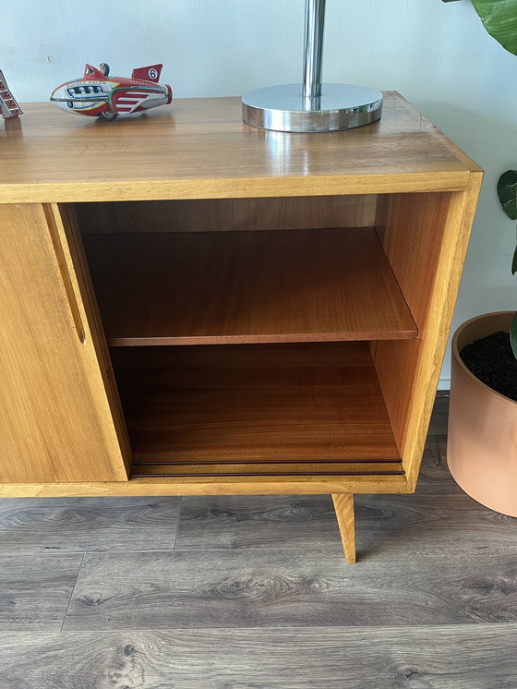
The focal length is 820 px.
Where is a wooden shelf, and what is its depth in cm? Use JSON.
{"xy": [246, 288], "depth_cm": 132.4}
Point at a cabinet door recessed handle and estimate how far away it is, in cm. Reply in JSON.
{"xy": [64, 271], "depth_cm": 112.3}
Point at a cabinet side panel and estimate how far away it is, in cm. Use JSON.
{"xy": [429, 303], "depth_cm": 117.0}
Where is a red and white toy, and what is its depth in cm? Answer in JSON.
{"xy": [113, 92], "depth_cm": 127.1}
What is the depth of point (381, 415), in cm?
141.4
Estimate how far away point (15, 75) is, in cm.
145.4
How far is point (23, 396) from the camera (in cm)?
123.5
